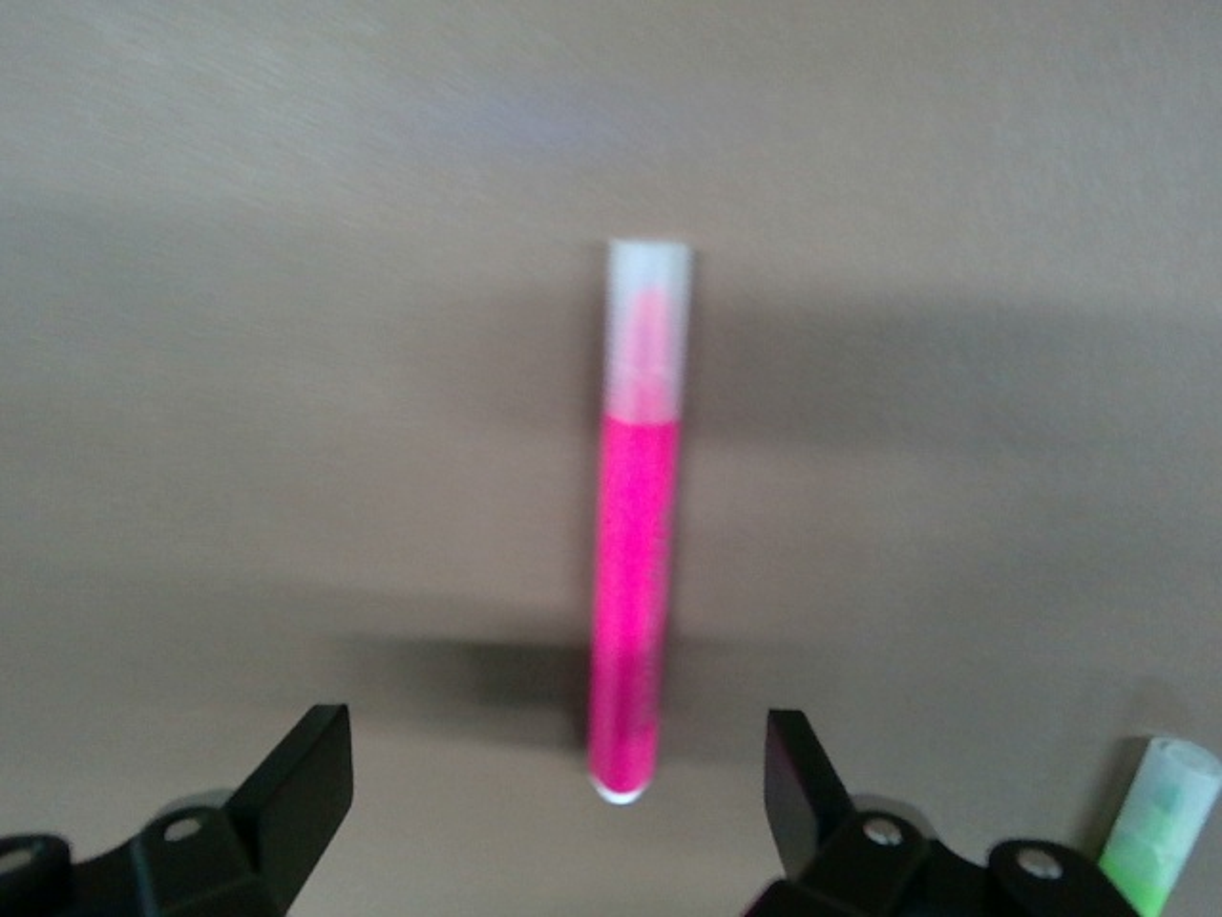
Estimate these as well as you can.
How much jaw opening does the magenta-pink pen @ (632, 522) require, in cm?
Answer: Probably around 1.7 centimetres.
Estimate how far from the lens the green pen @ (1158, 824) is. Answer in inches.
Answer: I'd estimate 7.3 inches.
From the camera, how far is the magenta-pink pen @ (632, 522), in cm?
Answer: Roughly 15.9 centimetres.
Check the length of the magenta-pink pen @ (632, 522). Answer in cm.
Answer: Looks like 13.1 centimetres.
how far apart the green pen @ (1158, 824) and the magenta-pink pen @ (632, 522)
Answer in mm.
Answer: Around 158 millimetres, point to point.
